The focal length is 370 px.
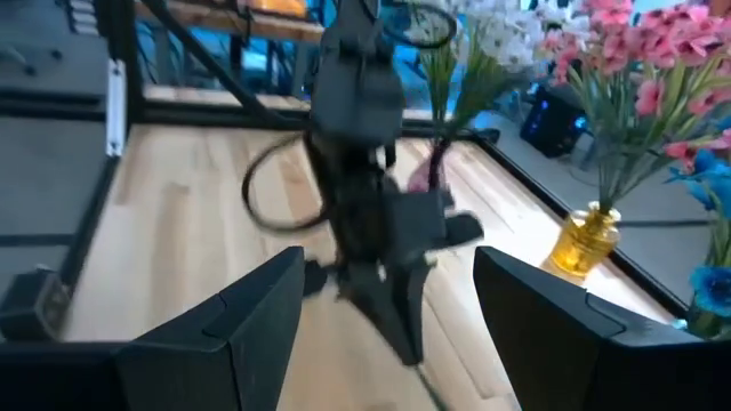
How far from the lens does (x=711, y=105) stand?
1.045 ft

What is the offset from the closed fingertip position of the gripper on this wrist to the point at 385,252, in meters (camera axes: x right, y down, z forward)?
(0.005, 0.017, 0.153)

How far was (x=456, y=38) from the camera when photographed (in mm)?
460

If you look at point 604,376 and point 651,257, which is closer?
point 604,376

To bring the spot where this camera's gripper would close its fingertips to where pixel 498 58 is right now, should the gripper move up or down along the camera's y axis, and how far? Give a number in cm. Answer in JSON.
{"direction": "up", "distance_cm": 17.5}

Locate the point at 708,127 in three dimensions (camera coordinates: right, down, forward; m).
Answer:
(0.303, -0.066, 0.323)

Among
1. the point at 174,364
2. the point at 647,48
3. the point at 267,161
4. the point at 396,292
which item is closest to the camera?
the point at 174,364

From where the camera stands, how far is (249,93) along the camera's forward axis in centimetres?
68.9

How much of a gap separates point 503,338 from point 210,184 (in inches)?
20.89

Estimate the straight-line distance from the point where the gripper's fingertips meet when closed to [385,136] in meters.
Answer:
0.146

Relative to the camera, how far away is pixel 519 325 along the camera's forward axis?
8.3 centimetres

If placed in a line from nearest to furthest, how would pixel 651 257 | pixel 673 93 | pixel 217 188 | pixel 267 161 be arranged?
pixel 673 93, pixel 217 188, pixel 267 161, pixel 651 257

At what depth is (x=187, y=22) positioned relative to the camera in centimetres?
146.6

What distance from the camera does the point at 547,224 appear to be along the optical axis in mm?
656

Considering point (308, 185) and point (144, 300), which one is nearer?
point (144, 300)

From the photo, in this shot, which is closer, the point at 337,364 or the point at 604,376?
the point at 604,376

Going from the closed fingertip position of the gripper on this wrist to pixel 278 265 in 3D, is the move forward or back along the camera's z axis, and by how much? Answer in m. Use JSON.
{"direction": "back", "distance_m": 0.020}

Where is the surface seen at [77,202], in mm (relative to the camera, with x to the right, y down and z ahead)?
(-359, 0, 460)

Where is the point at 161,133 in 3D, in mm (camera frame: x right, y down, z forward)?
(-351, -120, 640)

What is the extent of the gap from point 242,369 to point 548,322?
0.189 feet

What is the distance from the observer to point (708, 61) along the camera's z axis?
0.315 metres

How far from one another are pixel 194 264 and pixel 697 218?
143.51 inches

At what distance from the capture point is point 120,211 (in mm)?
462

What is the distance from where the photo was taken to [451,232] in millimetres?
302

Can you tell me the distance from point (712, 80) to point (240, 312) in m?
0.423

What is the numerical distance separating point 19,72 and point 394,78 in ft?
10.482

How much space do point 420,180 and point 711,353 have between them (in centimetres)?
55.5
